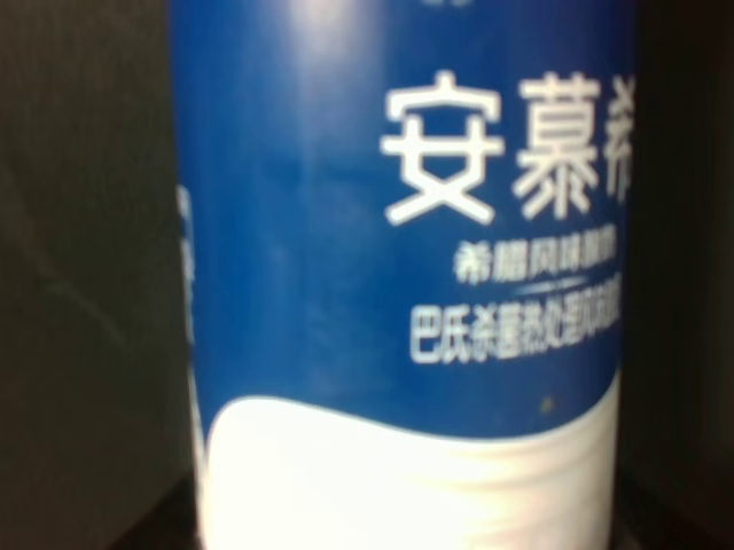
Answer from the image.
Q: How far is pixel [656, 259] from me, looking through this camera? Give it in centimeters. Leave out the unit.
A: 15.8
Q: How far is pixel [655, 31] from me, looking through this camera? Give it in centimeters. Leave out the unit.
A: 15.0
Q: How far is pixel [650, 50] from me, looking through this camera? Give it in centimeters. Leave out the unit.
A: 15.0
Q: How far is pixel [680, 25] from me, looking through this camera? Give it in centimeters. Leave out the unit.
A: 14.8
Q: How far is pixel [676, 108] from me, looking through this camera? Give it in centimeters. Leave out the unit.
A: 15.2
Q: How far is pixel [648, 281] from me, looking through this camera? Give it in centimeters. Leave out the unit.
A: 15.9
